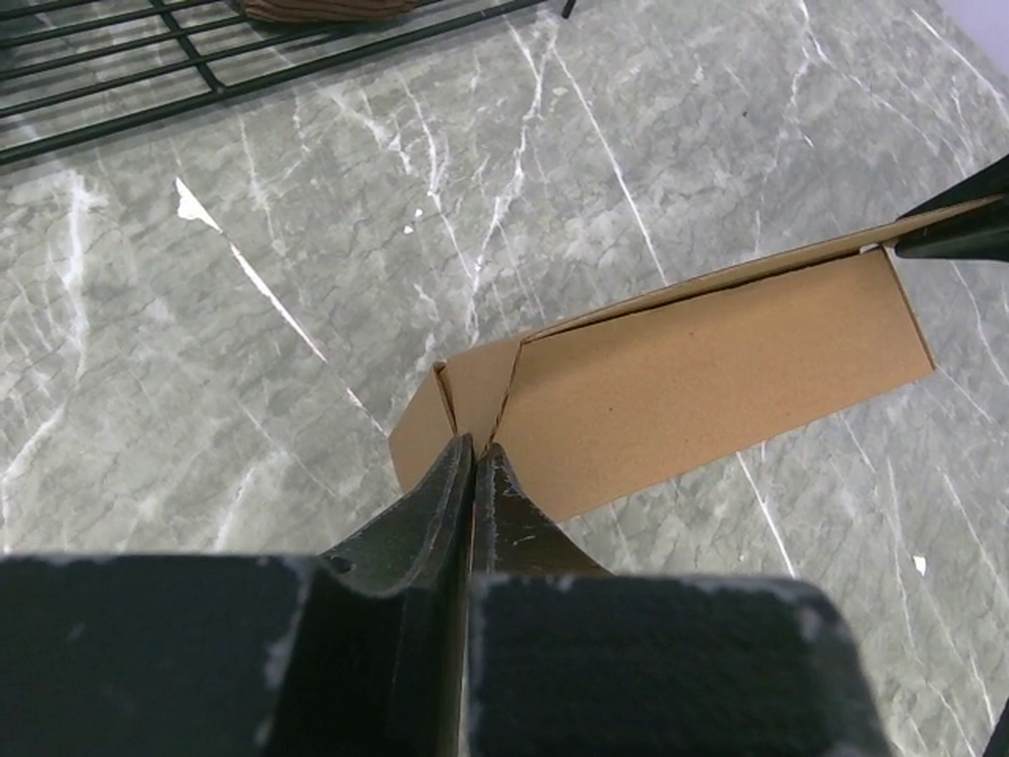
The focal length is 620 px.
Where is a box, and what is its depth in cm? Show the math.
Position in the image: (710, 387)
Endpoints: (677, 283), (731, 453)
Apparent span = √((731 - 677)² + (453 - 283)²) = 178 px
Real span ≈ 5.4 cm
Depth = focal length × real span / apparent span = 620 × 5.4 / 178 = 18.8 cm
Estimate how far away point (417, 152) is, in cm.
29.8
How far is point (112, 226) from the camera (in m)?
0.24
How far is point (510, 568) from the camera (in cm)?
7.6
